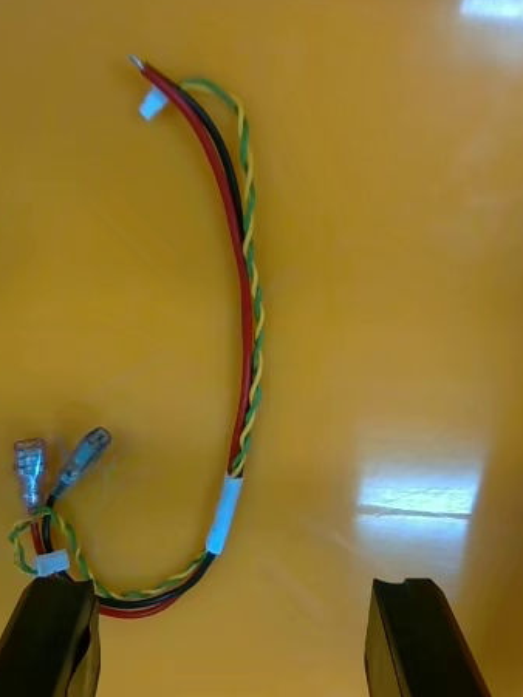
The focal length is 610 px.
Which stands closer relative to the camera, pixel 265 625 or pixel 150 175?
pixel 150 175

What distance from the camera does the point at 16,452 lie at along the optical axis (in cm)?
14.6

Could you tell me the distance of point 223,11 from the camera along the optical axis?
0.362 ft

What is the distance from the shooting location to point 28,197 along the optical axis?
0.12 m

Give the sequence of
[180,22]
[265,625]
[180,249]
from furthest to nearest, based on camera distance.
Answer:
[265,625] → [180,249] → [180,22]

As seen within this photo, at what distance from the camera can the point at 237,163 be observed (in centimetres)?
12.3

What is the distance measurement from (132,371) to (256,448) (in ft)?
0.12

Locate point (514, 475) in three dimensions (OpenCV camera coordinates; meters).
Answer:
(0.066, 0.033, 0.165)

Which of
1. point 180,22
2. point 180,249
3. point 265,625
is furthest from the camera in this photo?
point 265,625

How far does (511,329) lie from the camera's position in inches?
5.73

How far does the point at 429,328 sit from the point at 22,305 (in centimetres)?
9.3

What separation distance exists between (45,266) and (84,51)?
0.04 metres

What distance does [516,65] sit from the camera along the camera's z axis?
119 mm

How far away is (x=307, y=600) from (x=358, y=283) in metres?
0.10

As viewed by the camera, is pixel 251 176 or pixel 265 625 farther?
pixel 265 625

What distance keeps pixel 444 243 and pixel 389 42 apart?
4.4cm

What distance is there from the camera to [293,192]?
0.13 meters

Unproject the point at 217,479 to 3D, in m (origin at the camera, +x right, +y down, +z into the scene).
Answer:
(-0.011, 0.033, 0.158)

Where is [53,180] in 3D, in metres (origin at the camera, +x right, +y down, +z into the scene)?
(-0.043, -0.035, 0.122)

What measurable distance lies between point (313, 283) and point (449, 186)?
0.04 meters

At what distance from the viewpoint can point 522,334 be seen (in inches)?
5.76

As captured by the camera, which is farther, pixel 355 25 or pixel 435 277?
pixel 435 277

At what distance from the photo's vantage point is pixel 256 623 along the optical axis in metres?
0.18
